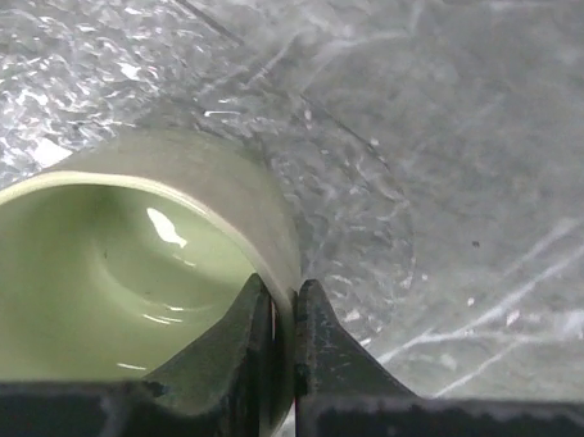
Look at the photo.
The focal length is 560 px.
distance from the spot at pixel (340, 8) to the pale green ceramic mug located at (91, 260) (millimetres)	121
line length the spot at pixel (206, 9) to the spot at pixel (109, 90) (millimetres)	45
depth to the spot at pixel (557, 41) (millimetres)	192
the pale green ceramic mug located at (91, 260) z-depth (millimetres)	189
